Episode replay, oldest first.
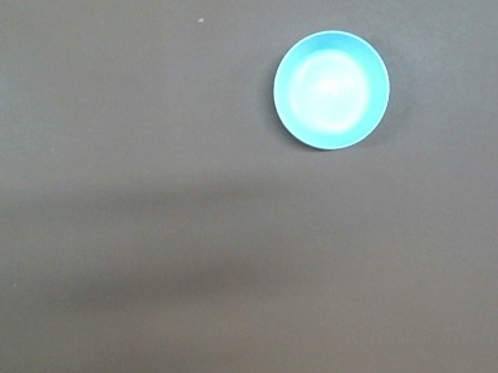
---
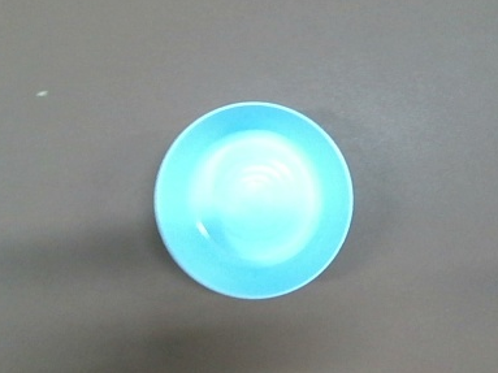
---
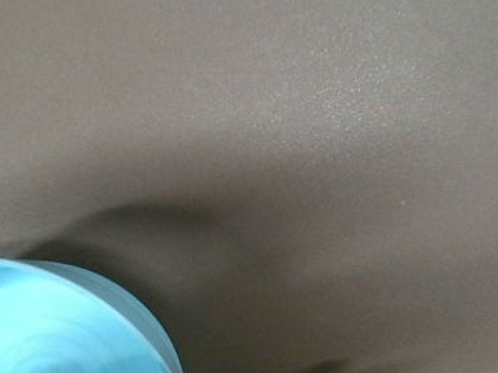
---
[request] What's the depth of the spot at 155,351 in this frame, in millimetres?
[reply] 134
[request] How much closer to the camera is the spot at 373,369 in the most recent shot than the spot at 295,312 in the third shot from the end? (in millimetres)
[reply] 427
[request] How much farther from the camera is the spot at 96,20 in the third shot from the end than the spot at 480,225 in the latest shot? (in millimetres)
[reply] 408
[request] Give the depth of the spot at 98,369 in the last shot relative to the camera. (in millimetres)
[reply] 180
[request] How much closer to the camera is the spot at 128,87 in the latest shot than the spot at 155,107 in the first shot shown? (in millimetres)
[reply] 411
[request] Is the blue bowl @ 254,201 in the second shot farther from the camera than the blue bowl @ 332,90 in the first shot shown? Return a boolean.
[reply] False
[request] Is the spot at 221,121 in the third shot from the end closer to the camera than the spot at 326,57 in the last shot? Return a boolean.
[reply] False
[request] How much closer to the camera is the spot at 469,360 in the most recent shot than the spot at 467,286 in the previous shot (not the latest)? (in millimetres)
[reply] 170
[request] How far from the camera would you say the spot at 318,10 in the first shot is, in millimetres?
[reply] 559
